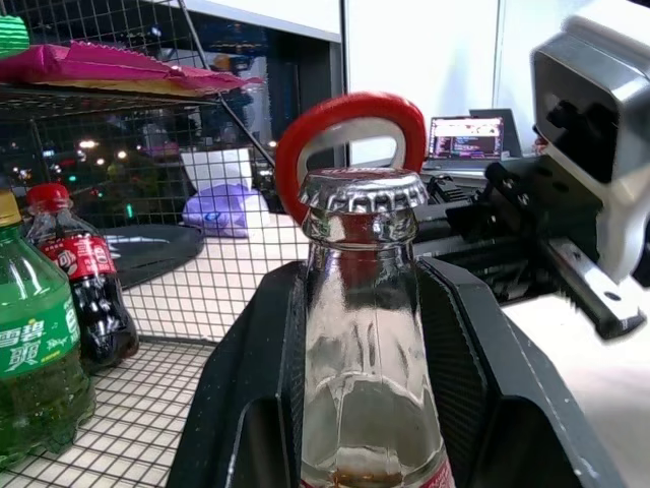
The depth of the spot at pixel column 326, row 125 is 9.9 cm.
Weighing the spot at pixel column 520, row 333 against the spot at pixel column 33, row 342 for camera distance, the nearer is the spot at pixel column 520, row 333.
Of the spot at pixel column 620, row 116 and the spot at pixel column 145, row 92, the one with the larger depth is the spot at pixel column 145, row 92.
The straight-line distance between the spot at pixel column 136, row 427 and the spot at pixel column 33, row 342 is 8.7 cm.
Measured in 3D, the distance from the spot at pixel column 520, row 333 to the spot at pixel column 167, row 409 is 27.1 cm.
